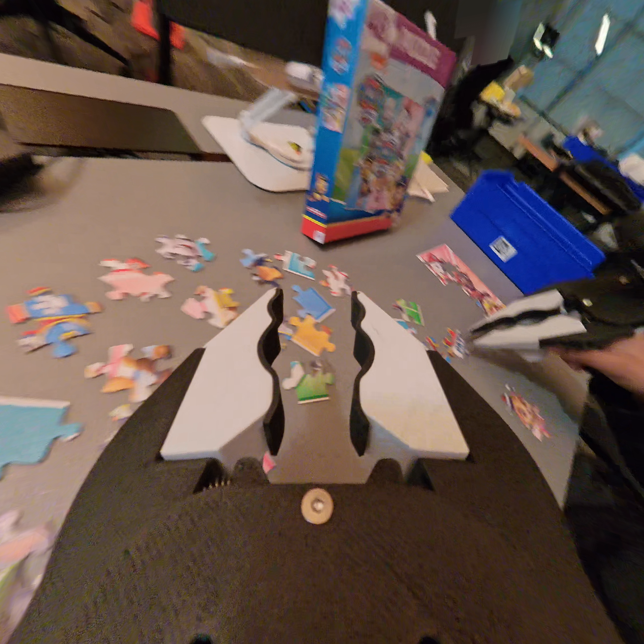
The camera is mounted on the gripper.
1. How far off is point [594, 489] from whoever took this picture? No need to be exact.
0.38 m
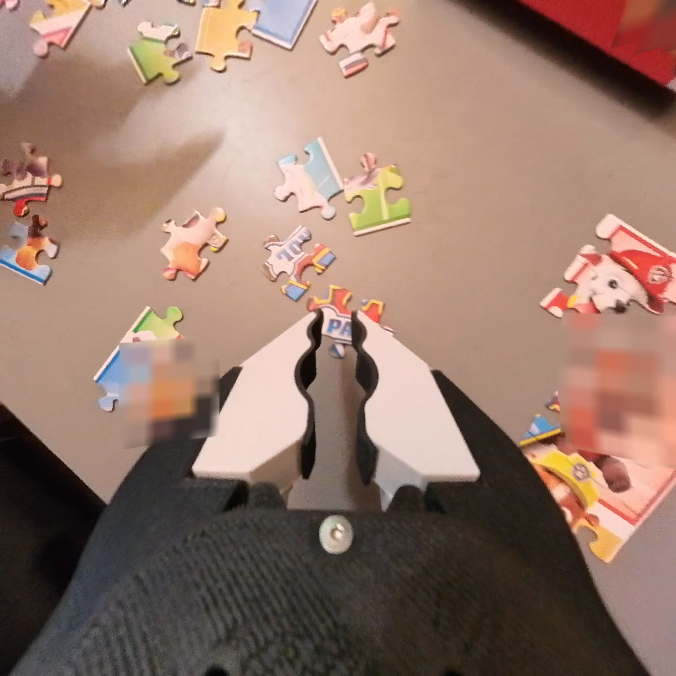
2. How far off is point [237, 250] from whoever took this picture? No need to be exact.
0.19 m
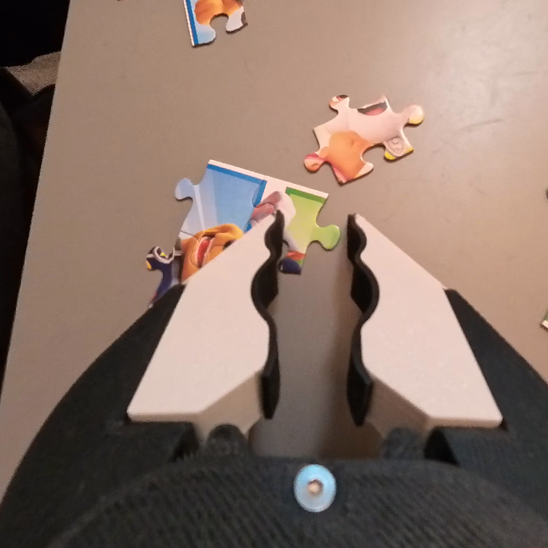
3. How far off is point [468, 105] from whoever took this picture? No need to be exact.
0.14 m
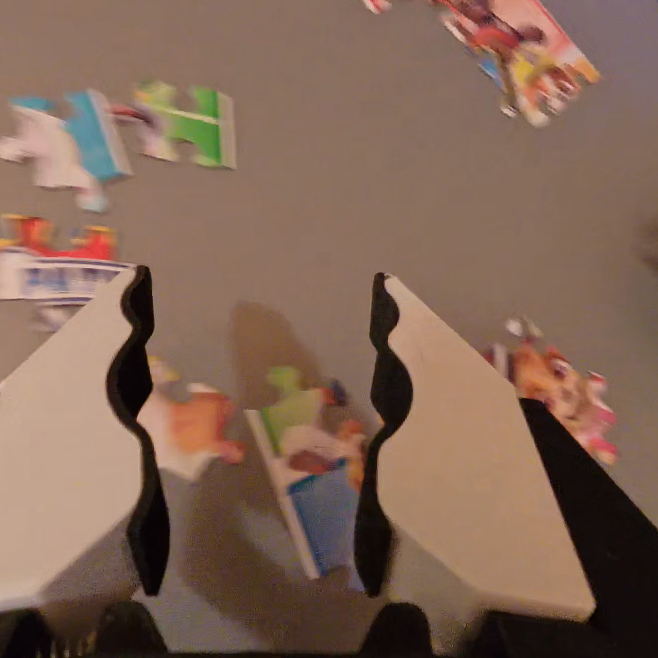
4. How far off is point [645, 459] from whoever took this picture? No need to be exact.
0.27 m
